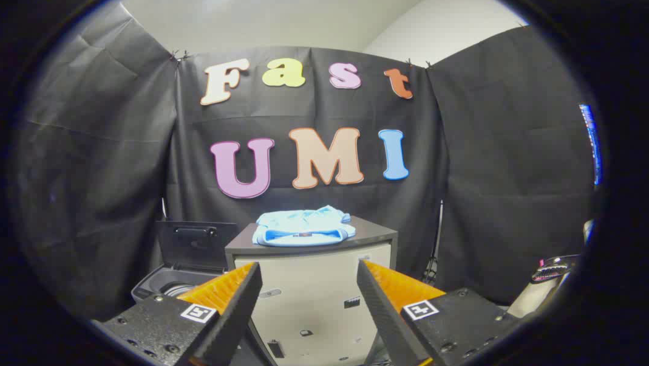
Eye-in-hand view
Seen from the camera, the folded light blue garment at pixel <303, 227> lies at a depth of 455 mm.
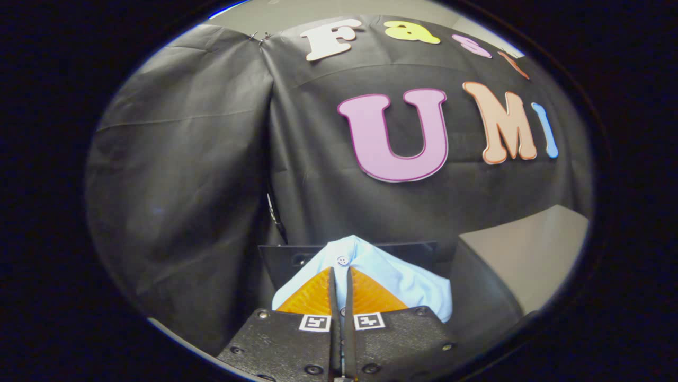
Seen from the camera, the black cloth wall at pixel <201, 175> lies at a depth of 284 mm.
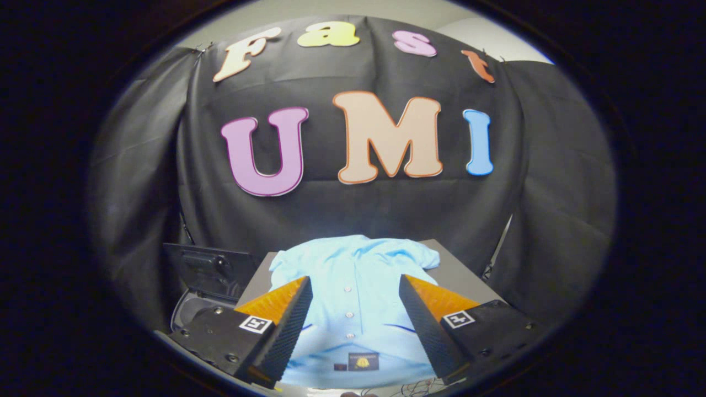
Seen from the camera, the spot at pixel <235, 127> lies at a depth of 424 mm.
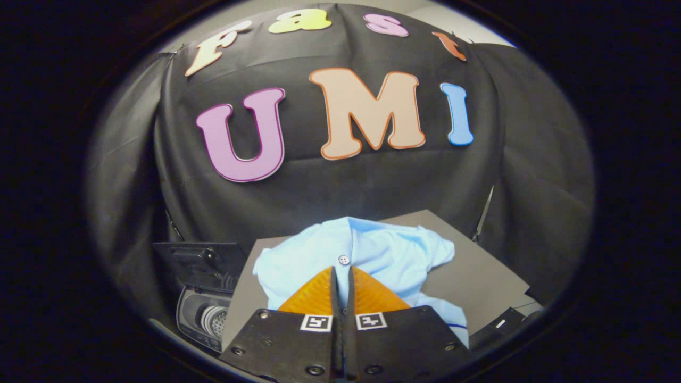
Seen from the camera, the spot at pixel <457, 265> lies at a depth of 181 mm.
